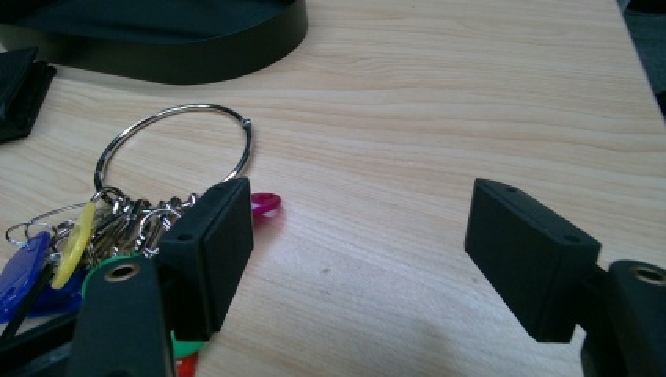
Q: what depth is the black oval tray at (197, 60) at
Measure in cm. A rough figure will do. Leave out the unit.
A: 22
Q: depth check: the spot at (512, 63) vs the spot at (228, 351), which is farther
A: spot at (512, 63)
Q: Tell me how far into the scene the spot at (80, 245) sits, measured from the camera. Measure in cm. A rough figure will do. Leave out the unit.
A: 13
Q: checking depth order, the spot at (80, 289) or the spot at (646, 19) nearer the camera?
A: spot at (80, 289)
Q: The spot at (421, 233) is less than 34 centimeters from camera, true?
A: Yes
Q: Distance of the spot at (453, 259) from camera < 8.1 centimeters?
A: No
